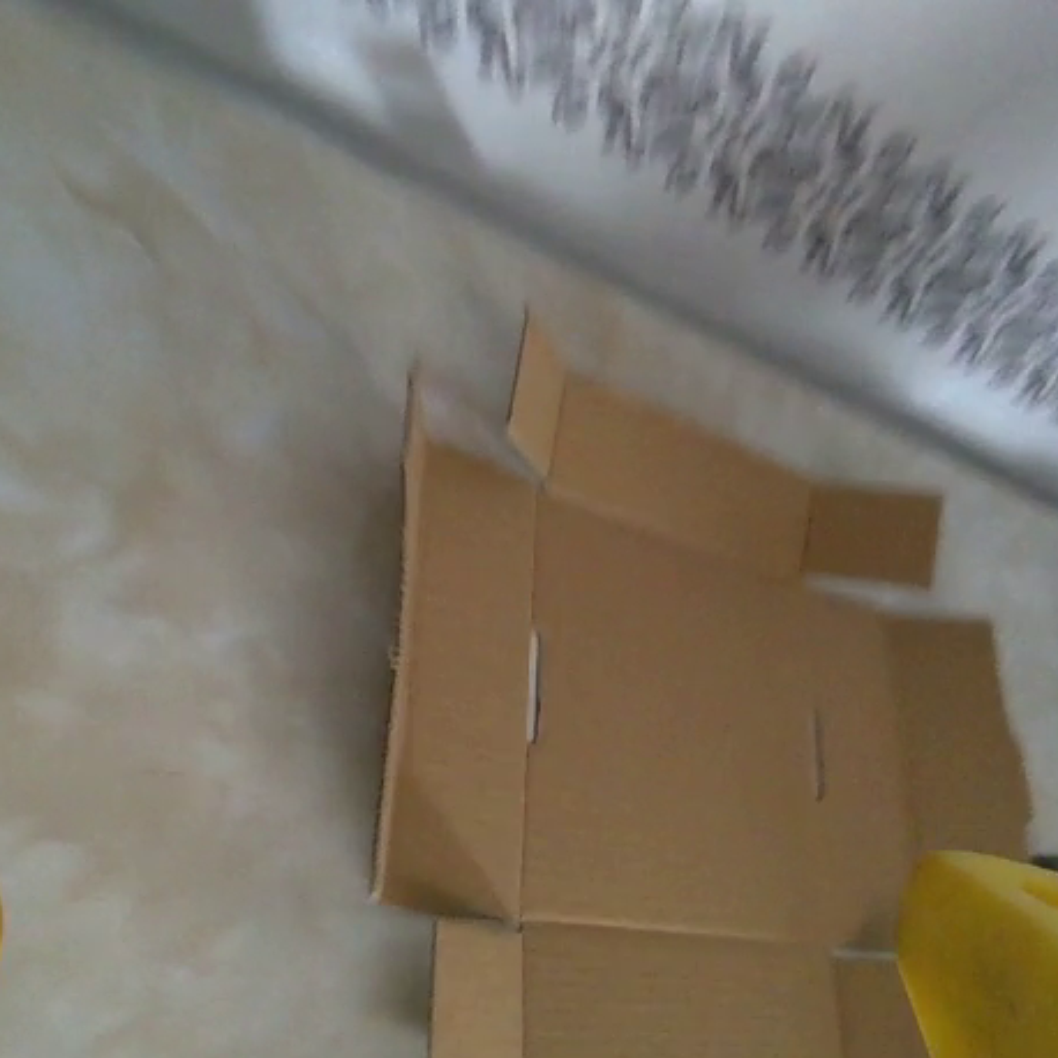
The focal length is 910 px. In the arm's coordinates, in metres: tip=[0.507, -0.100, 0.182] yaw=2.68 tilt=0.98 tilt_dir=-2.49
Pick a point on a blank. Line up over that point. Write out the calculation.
Blank: pixel (687, 740)
Going straight down, the gripper lands at: (77, 911)
Offset right in the picture ≈ 0.210 m
Offset up in the picture ≈ 0.064 m
Picture right, in the arm's axes = (cos(yaw), sin(yaw)) = (cos(2.68), sin(2.68)) = (-0.895, 0.445)
Picture up, in the arm's axes = (-sin(yaw), cos(yaw)) = (-0.445, -0.895)
Move = offset right * picture right + offset up * picture up = 0.210 * (-0.895, 0.445) + 0.064 * (-0.445, -0.895) = (-0.216, 0.036) m
Target = tip + move = (0.507, -0.100) + (-0.216, 0.036) = (0.291, -0.064) m
Length of the move = sqrt((-0.216)^2 + 0.036^2) = 0.219 m
Lined up before the move (within 0.02 m)? 0.219 >= 0.02, so no
